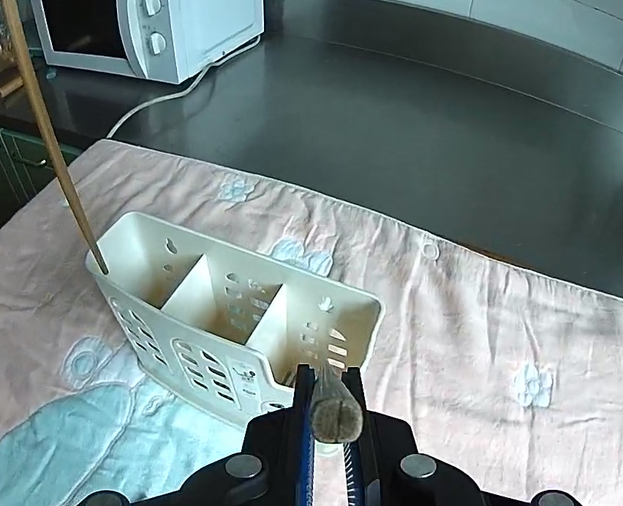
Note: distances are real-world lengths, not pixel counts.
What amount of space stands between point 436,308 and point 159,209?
339 millimetres

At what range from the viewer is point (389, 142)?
657 mm

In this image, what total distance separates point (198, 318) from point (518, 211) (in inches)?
17.70

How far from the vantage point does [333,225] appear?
511 mm

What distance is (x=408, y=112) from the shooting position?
727mm

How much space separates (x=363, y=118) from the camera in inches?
27.76

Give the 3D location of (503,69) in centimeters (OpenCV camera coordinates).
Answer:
(39.3, -38.3, 81.6)

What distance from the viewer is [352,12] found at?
34.51 inches

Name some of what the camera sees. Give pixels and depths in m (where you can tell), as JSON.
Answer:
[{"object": "white microwave", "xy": [154, 4], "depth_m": 0.639}, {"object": "dark steel countertop", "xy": [433, 99], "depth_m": 0.769}, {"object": "long wooden chopstick", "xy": [42, 113]}, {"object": "cream perforated plastic utensil holder", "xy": [243, 321]}]

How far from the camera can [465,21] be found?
2.582 ft

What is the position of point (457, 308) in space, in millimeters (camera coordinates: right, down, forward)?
(146, 56, 434)

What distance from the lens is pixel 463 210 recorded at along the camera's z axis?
21.94 inches

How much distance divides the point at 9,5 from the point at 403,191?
0.51 meters

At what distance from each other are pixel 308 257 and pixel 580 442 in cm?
33.3

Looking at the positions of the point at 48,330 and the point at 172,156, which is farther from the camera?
the point at 172,156

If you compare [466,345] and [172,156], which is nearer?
[466,345]

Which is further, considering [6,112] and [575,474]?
[6,112]

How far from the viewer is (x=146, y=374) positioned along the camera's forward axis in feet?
1.25
